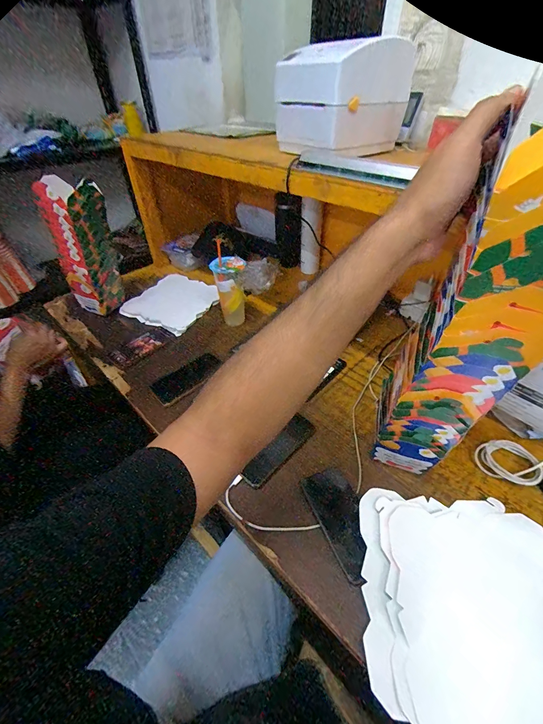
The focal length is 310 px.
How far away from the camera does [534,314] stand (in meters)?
0.290

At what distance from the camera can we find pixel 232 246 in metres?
1.149

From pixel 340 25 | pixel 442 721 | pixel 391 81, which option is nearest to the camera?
pixel 442 721

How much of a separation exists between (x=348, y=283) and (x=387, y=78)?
1.768 feet

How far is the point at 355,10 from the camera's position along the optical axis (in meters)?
1.692

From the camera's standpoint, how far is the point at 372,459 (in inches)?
22.28

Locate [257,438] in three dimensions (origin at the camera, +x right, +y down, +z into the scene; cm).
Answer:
(-1.4, 7.6, 31.0)

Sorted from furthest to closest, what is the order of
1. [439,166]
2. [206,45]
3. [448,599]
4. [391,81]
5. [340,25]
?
[340,25] → [206,45] → [391,81] → [448,599] → [439,166]

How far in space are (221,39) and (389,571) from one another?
1.529 metres

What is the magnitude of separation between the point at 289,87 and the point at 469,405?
0.632 meters

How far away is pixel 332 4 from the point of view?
1.662m

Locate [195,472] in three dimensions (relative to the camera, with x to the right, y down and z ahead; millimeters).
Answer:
(-69, 99, 282)

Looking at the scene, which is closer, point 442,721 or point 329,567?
point 442,721

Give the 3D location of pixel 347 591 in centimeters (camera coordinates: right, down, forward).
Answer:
(10.3, 31.1, 42.4)

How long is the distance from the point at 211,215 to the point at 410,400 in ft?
3.711

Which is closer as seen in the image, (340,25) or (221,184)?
(221,184)

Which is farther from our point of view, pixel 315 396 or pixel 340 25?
pixel 340 25

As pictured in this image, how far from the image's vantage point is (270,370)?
0.304m

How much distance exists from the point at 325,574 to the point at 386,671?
0.114 m

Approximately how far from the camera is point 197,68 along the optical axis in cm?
109.5

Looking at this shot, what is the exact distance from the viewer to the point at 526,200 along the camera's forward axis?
0.230 metres

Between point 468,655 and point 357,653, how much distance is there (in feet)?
0.423

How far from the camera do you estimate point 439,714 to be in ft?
1.102
